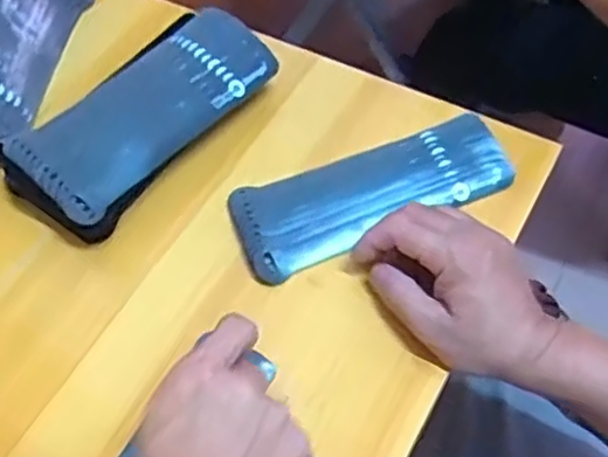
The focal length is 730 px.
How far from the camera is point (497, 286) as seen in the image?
433 millimetres

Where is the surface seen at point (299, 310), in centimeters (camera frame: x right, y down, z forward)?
(-0.2, 5.6, 50.2)

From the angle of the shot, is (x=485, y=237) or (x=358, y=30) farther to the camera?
(x=358, y=30)

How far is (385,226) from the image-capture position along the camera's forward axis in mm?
457

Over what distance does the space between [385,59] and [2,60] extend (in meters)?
0.509

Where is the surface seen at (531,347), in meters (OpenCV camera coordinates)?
(0.135, 0.071, 0.425)

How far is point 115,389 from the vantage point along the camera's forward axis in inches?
19.29

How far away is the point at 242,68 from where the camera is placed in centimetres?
56.9

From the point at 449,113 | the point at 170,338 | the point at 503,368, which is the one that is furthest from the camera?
the point at 449,113

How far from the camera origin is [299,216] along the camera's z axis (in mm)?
524

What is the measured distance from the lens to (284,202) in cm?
53.0

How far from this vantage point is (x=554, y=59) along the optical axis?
758 mm

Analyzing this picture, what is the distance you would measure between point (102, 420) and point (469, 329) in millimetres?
244

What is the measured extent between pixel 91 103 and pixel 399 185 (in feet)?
0.757

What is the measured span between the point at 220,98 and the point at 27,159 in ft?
0.461

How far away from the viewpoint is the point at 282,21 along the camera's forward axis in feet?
3.281

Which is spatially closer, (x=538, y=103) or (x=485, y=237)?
(x=485, y=237)

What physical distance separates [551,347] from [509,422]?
17.1cm

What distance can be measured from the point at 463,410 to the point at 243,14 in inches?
25.67

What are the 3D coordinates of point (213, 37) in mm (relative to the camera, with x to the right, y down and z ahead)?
(-69, -147, 581)

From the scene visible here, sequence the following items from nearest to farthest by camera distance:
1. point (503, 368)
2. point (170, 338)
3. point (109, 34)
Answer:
point (503, 368)
point (170, 338)
point (109, 34)

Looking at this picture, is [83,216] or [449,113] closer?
[83,216]

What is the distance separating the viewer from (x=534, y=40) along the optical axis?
750 millimetres
